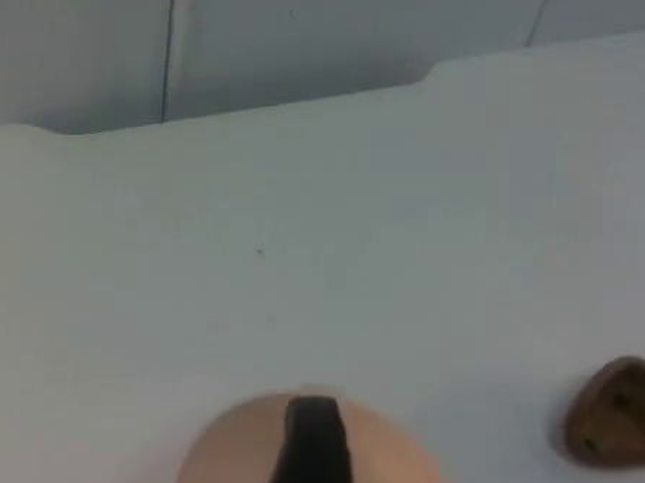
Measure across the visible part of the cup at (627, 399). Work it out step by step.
Real size ≈ 7.6 cm
Edges: (627, 357), (627, 469)
Apparent size = 469 - 357 = 112 px
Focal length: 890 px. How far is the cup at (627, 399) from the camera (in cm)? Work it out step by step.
Distance = focal length × real size / apparent size = 890 × 7.6 / 112 = 60.4 cm
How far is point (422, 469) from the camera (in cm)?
48.0
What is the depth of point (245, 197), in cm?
71.4
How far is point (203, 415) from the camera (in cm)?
56.1
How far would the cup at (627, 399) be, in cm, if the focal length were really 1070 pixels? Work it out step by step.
Distance = focal length × real size / apparent size = 1070 × 7.6 / 112 = 72.6 cm
